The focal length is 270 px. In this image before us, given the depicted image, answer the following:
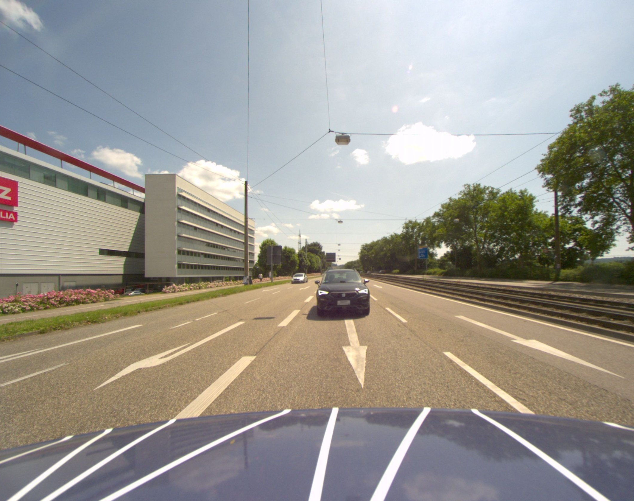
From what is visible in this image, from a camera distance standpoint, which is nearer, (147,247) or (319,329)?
(319,329)

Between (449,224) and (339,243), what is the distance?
25934 mm

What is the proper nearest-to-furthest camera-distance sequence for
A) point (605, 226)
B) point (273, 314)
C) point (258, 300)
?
point (273, 314) < point (258, 300) < point (605, 226)

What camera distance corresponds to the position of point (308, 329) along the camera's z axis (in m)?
7.73

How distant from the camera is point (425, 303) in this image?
12.2 meters

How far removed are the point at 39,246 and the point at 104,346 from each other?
218 feet

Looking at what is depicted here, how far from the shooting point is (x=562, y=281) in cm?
2800

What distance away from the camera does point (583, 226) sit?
3567 cm

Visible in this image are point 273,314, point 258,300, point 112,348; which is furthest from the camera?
point 258,300

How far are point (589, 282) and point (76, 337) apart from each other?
37916 millimetres

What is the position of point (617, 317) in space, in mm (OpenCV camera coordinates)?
(9774, 2163, 7937)

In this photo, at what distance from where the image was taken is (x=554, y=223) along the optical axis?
3259 centimetres

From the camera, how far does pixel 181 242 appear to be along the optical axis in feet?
229

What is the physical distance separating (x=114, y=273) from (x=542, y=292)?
8436cm

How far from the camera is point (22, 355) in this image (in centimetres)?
646

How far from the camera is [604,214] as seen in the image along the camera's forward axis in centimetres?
2563

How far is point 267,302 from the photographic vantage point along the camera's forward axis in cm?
1507

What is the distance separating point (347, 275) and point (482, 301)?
23.3ft

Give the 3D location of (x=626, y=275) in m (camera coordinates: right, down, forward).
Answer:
(27.22, 2.24, 21.75)

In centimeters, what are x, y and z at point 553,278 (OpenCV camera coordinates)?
(2745, 333, 2929)

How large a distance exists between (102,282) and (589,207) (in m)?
88.0

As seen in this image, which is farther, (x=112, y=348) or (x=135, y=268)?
(x=135, y=268)
